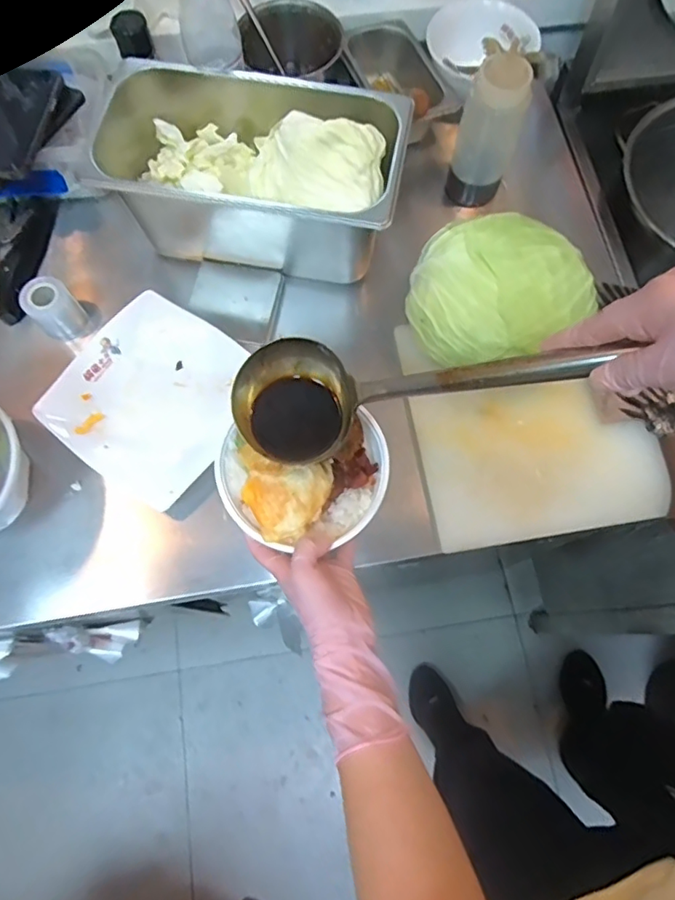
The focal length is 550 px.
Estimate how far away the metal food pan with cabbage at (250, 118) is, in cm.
62.8
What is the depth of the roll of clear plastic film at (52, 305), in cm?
64.8
